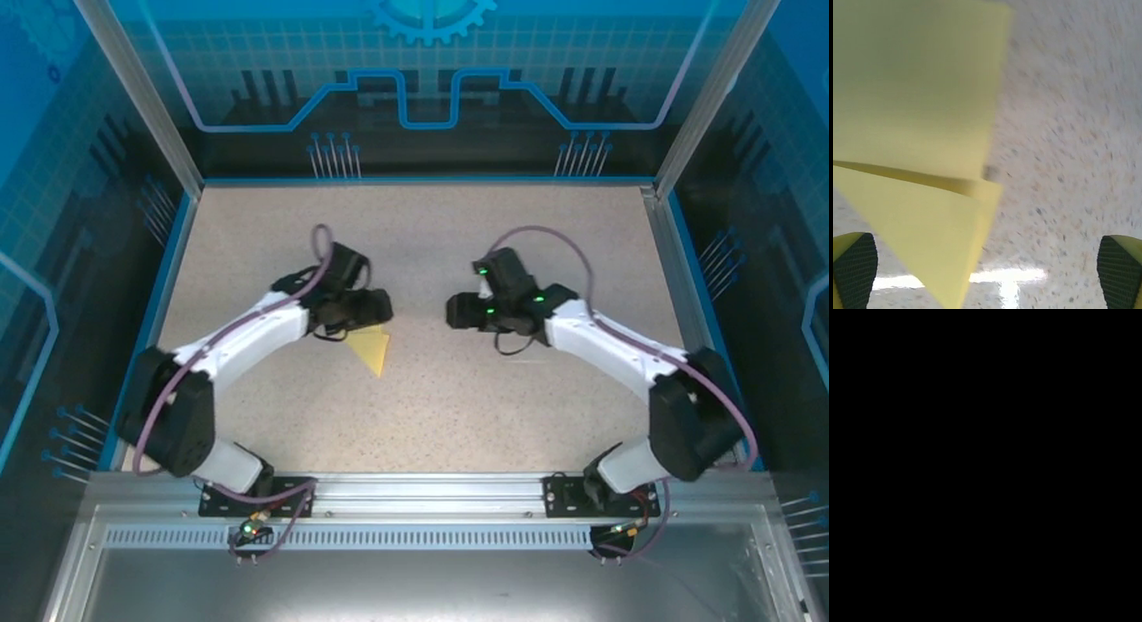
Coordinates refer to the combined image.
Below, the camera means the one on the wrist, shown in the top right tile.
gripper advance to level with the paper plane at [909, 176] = 3.2 inches.
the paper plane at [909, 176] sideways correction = Left: 1.8 inches.
